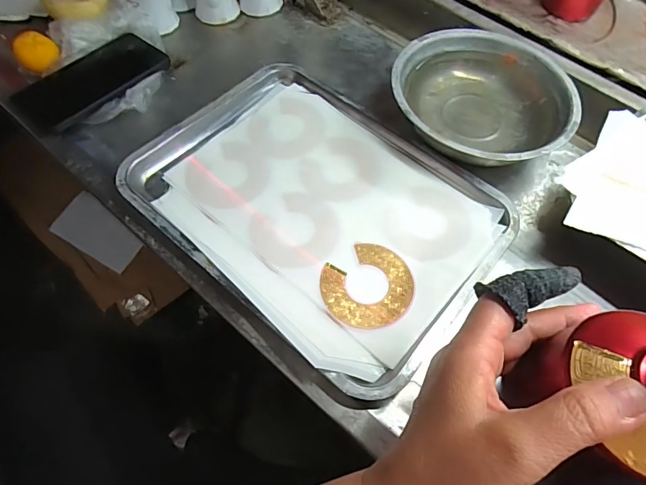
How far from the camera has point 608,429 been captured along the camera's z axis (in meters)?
0.156

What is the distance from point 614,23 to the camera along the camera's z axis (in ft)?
1.816

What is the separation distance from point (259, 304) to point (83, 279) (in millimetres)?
849

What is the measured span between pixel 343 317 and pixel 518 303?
0.180 meters

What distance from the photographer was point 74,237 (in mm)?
1009

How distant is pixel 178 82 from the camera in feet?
1.705

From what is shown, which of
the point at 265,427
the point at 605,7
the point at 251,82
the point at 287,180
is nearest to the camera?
the point at 287,180

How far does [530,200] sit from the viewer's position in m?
0.440

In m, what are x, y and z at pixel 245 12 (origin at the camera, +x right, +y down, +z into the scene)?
(-0.108, -0.323, 0.598)

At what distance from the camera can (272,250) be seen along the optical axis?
391 millimetres

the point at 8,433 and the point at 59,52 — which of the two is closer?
the point at 59,52

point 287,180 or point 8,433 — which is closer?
point 287,180

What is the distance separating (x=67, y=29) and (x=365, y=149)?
1.266ft

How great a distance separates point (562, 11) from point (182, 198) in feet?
1.833

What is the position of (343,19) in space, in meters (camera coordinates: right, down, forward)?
(0.029, -0.316, 0.594)

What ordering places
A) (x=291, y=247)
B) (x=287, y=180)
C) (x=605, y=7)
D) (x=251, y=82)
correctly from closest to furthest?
(x=291, y=247), (x=287, y=180), (x=251, y=82), (x=605, y=7)

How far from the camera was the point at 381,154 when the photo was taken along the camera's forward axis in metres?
0.448

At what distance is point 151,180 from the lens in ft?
1.433

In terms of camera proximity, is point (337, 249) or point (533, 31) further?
point (533, 31)

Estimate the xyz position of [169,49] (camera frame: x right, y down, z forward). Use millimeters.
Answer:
(-195, -246, 546)

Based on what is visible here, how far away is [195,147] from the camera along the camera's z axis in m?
0.468

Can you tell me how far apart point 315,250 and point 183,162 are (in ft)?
0.584

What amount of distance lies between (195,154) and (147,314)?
0.678 m
